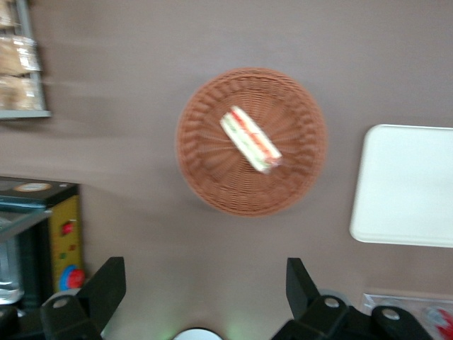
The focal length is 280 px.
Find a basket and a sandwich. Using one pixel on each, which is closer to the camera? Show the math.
Basket: pixel (213, 192), depth ≈ 58.9 cm
Sandwich: pixel (251, 139), depth ≈ 49.9 cm
Compare the depths: 49.9 < 58.9
Answer: sandwich
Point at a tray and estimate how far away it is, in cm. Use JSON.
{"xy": [407, 187], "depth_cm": 60.3}
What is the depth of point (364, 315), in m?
0.104
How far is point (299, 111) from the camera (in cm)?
54.7
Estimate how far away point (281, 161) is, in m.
0.590
